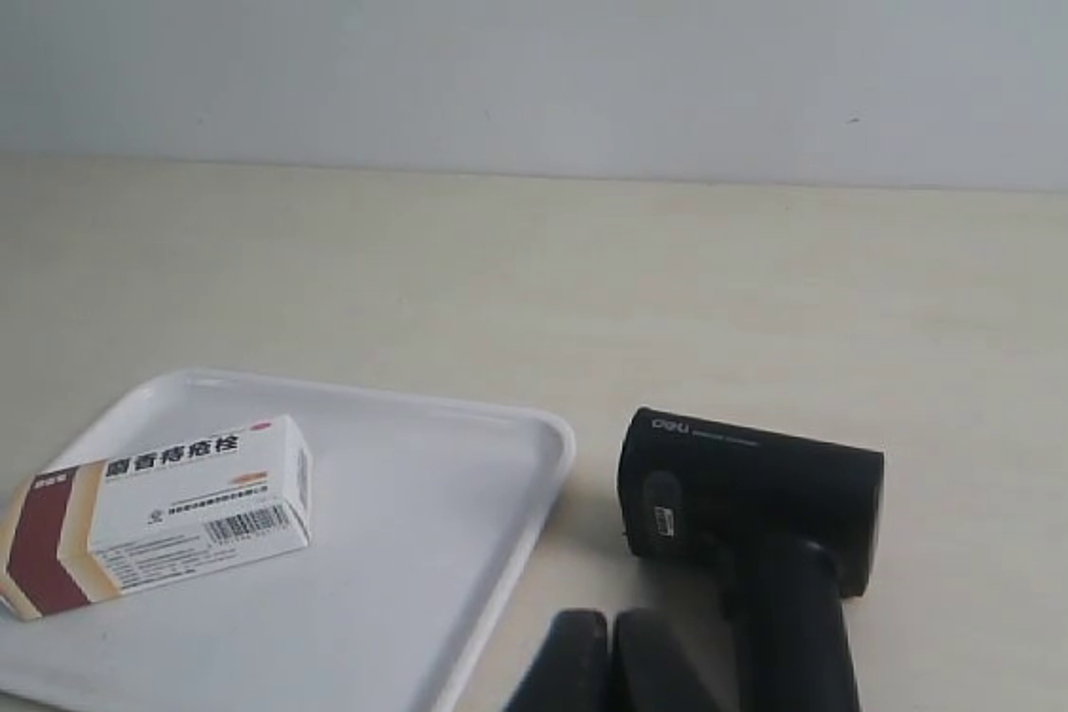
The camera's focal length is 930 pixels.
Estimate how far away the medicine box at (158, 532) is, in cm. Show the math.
Physical size ≈ 6.3 cm
Edges: (137, 453), (171, 582)
Apparent size = √((171 - 137)² + (582 - 453)²) = 133 px
Depth = focal length · physical size / apparent size = 930 · 6.3 / 133 = 44.1 cm
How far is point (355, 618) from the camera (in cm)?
38.8
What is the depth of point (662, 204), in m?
0.626
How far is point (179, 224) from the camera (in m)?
0.694
